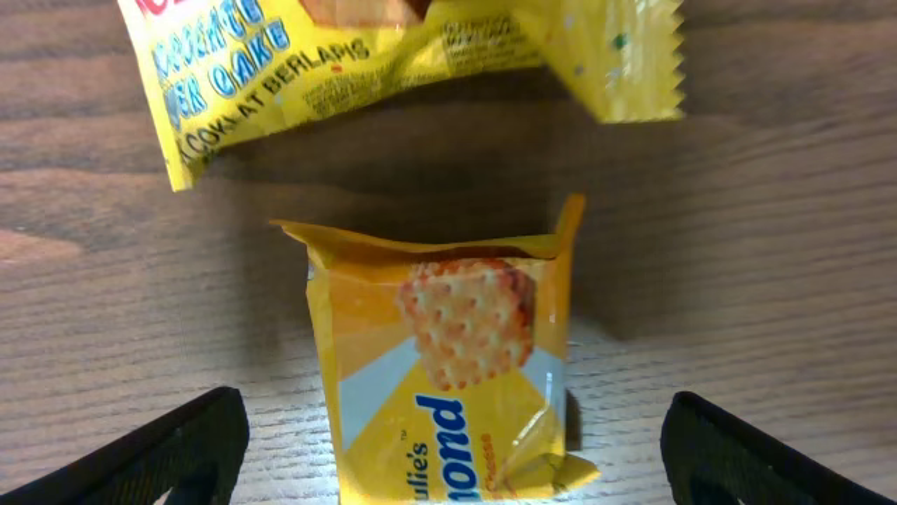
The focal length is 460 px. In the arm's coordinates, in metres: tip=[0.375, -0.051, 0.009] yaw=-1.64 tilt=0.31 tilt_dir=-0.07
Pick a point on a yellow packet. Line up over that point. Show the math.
Yellow packet: pixel (440, 316)
Where the gripper would land: (446, 414)
Error right in the image: about -0.002 m
Error up in the image: about 0.023 m
Image right, in the arm's axes = (cos(yaw), sin(yaw)) = (cos(-1.64), sin(-1.64)) = (-0.069, -0.998)
Image up, in the arm's axes = (-sin(yaw), cos(yaw)) = (0.998, -0.069)
Move = error right * image right + error up * image up = -0.002 * (-0.069, -0.998) + 0.023 * (0.998, -0.069) = (0.023, 0.000) m
Target = tip + move = (0.375, -0.051) + (0.023, 0.000) = (0.398, -0.051) m
Distance to move = sqrt(0.023^2 + 0.000^2) = 0.023 m
Already lined up (within 0.02 m)? 0.023 >= 0.02, so no
